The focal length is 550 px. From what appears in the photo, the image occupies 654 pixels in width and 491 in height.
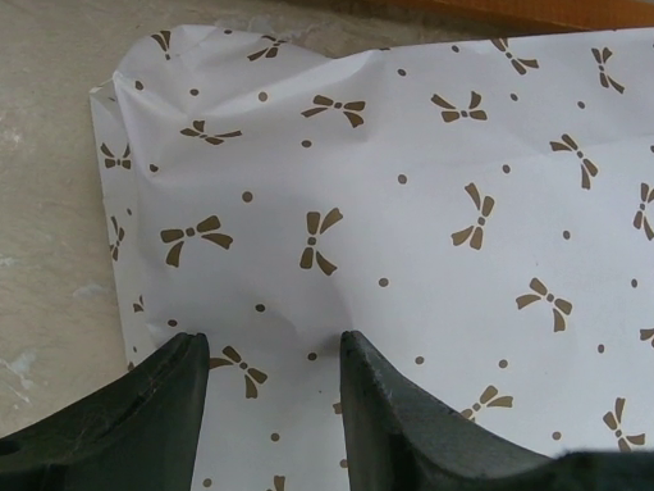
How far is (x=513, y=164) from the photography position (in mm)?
170

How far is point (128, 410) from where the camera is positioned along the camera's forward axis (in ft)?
0.285

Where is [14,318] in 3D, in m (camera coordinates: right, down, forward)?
(-0.117, 0.027, 0.199)

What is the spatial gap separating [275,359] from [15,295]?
0.113 m

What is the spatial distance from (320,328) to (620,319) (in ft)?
0.326

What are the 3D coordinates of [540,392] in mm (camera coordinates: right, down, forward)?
(64, 45, 169)

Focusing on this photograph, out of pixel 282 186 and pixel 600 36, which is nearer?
pixel 282 186

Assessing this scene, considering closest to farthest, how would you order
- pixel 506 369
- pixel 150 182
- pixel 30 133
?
1. pixel 150 182
2. pixel 506 369
3. pixel 30 133

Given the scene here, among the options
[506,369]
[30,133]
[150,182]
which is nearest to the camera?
[150,182]

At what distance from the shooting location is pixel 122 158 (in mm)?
164

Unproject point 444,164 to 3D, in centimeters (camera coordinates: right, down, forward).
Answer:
(3.4, -2.3, 16.2)

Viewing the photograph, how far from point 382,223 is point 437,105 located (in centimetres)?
4.2

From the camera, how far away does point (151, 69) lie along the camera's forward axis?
157mm

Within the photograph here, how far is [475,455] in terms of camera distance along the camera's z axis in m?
0.071

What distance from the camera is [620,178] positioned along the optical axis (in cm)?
18.3

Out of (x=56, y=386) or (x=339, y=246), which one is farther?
(x=56, y=386)

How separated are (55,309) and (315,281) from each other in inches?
4.57

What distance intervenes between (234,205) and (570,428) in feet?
0.404

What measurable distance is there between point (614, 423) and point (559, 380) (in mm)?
26

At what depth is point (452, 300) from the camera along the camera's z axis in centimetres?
16.0

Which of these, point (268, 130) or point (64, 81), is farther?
point (64, 81)

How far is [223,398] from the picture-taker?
15.3cm

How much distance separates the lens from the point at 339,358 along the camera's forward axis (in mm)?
151
